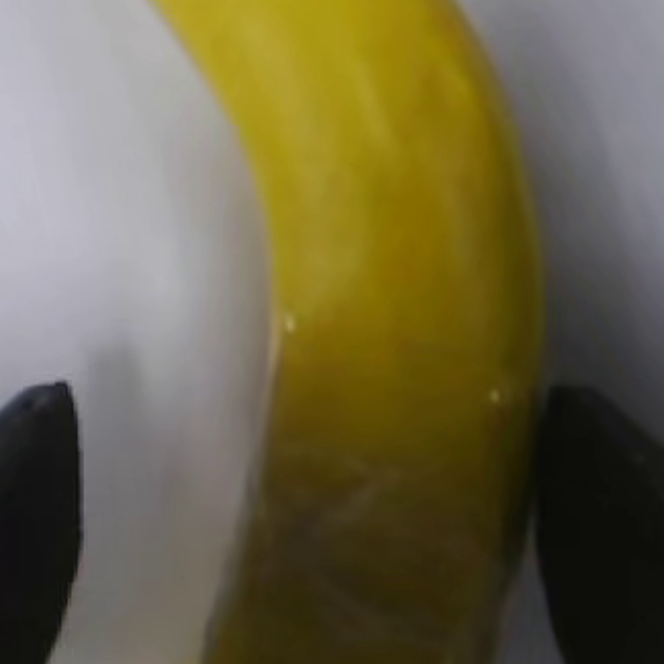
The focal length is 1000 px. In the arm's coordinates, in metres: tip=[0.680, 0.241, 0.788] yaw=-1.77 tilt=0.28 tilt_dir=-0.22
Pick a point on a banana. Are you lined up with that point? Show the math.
Banana: at (374, 323)
Where the gripper would land: (308, 464)
Gap right in the image ≈ 0.006 m
Gap up in the image ≈ 0.020 m
Image right, in the arm's axes = (cos(yaw), sin(yaw)) = (cos(-1.77), sin(-1.77)) = (-0.198, -0.980)
Image up, in the arm's axes = (-sin(yaw), cos(yaw)) = (0.980, -0.198)
Move = gap right × image right + gap up × image up = 0.006 × (-0.198, -0.980) + 0.020 × (0.980, -0.198) = (0.018, -0.010) m
Goal = tip + move = (0.680, 0.241) + (0.018, -0.010) = (0.698, 0.231) m
Length of the move = √(0.018² + (-0.010)²) = 0.021 m
Lined up (within 0.02 m)? 0.021 ≥ 0.02, so no
